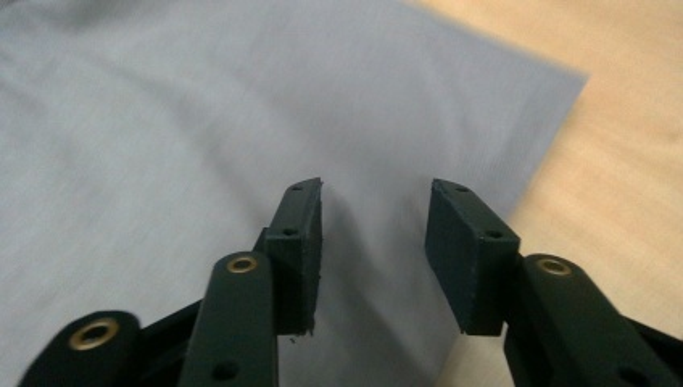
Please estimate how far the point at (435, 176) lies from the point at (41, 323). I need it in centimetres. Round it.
15 cm

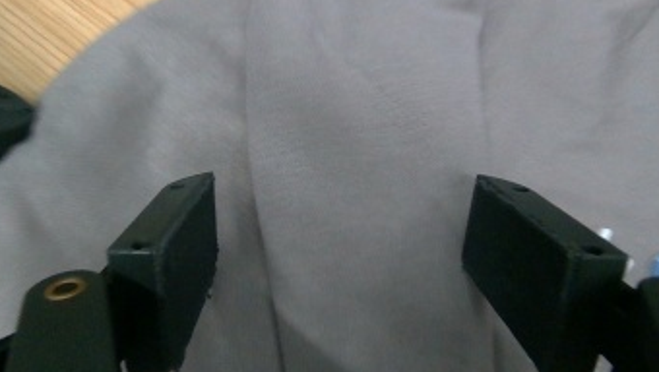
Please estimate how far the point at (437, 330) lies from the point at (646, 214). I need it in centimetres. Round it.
6 cm

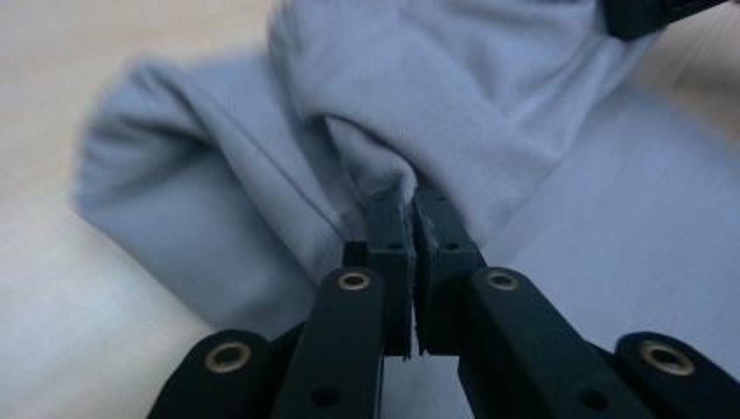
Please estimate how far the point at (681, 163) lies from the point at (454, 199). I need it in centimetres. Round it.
16 cm

